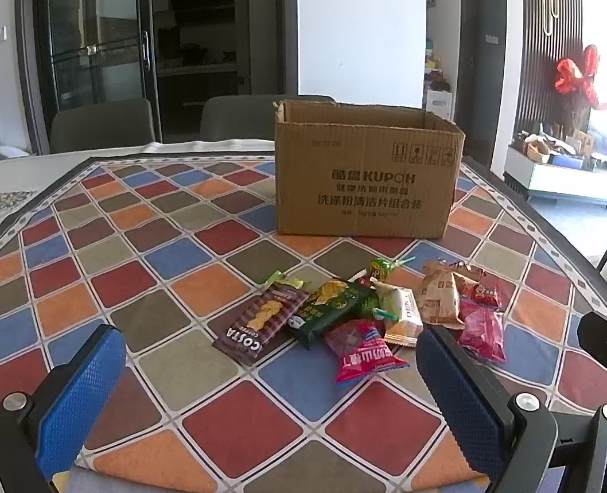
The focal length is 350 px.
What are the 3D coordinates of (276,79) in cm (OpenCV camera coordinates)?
(-11.9, -81.3, 158.3)

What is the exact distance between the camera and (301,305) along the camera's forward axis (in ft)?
1.044

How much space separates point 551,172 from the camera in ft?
6.653

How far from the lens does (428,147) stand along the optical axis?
0.386 metres

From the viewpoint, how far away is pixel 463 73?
10.136 feet

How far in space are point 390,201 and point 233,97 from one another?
24.77 inches

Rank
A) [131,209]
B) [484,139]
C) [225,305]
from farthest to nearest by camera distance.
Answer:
[484,139] > [131,209] > [225,305]

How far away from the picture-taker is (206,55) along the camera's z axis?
3.172 meters

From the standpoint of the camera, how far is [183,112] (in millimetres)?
3295

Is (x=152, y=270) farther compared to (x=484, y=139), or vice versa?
(x=484, y=139)

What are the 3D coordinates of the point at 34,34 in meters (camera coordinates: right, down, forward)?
(-1.490, -1.184, 1.274)

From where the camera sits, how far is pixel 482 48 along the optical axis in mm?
2777

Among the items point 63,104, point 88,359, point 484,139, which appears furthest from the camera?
point 484,139

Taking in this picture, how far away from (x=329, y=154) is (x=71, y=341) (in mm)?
343

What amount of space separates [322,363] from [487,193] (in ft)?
1.672

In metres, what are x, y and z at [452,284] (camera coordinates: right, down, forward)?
(0.144, 0.037, 0.318)

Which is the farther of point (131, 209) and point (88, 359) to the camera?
point (131, 209)

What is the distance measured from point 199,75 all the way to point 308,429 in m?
3.577

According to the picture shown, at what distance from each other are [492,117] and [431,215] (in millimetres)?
3090

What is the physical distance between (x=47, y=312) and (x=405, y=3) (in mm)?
1695

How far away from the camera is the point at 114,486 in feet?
0.565

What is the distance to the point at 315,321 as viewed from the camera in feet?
0.986

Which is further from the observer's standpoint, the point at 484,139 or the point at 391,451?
the point at 484,139
